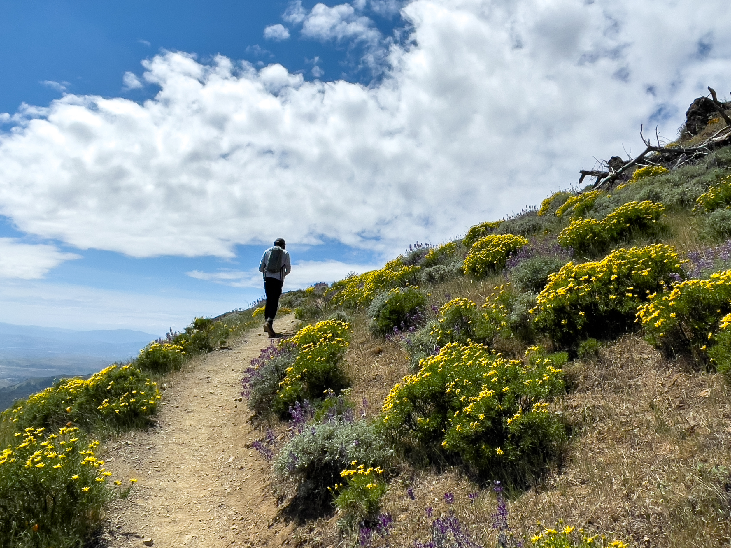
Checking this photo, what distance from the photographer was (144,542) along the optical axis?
6.93 m

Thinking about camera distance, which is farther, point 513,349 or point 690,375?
point 513,349

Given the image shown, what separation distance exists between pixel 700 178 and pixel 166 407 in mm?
15404

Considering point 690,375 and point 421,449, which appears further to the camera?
point 421,449

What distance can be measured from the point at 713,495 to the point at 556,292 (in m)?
4.11

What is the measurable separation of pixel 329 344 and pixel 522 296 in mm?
4230

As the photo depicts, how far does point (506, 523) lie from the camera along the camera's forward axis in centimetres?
465

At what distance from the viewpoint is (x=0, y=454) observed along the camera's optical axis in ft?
22.9

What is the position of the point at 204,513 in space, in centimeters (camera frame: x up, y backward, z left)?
(-358, -773, 240)

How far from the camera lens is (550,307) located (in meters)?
7.56

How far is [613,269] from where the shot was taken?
7.35 meters

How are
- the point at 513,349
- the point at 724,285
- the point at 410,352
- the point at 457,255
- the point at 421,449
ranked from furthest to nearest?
the point at 457,255
the point at 410,352
the point at 513,349
the point at 421,449
the point at 724,285

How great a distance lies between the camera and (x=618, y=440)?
510 cm

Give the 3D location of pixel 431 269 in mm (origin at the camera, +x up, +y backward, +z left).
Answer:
(218, -15937, -2264)

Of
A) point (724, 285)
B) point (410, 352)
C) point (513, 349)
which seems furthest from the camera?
point (410, 352)

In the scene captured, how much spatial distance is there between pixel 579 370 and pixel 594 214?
8.83 meters

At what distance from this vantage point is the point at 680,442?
4617 millimetres

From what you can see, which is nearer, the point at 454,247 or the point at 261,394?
the point at 261,394

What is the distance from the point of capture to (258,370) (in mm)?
11745

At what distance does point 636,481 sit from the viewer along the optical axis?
174 inches

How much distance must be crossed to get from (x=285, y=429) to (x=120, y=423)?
3.76 meters

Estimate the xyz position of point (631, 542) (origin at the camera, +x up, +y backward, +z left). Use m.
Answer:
(-2.07, -3.84, -2.09)

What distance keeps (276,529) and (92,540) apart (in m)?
2.37
